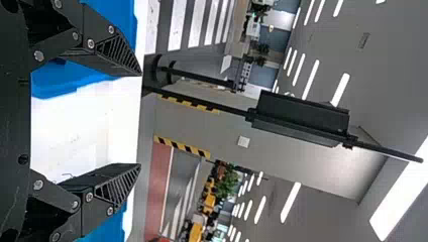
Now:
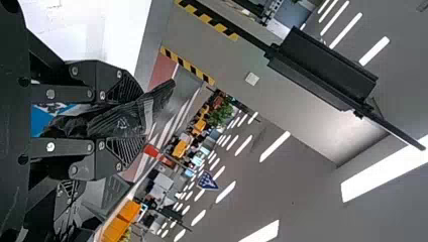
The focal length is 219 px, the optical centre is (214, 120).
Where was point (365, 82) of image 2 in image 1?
[340, 117]
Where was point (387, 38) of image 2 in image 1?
[347, 74]
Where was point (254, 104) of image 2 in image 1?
[254, 163]
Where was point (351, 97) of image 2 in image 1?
[334, 133]
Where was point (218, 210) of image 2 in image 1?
out of view
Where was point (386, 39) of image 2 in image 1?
[346, 76]
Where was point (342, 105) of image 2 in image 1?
[331, 142]
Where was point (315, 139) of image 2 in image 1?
[323, 181]
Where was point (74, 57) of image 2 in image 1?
[88, 171]
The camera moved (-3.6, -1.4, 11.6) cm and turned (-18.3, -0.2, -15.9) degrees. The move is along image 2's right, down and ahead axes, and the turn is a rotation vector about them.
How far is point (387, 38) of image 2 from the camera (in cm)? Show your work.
Same point in image 1: (347, 74)
Lens distortion: small
Without the rotation = (347, 74) rotated by (18.3, 0.2, 15.9) degrees = (380, 39)
Shift in x = 380 - 387 = -7 px, too small to triangulate
Estimated depth: about 354.4 cm
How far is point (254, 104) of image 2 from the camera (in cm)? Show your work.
Same point in image 1: (254, 163)
Lens distortion: small
Without the rotation = (254, 163) rotated by (18.3, 0.2, 15.9) degrees = (251, 103)
Shift in x = 251 - 254 = -3 px, too small to triangulate
Estimated depth: about 268.5 cm
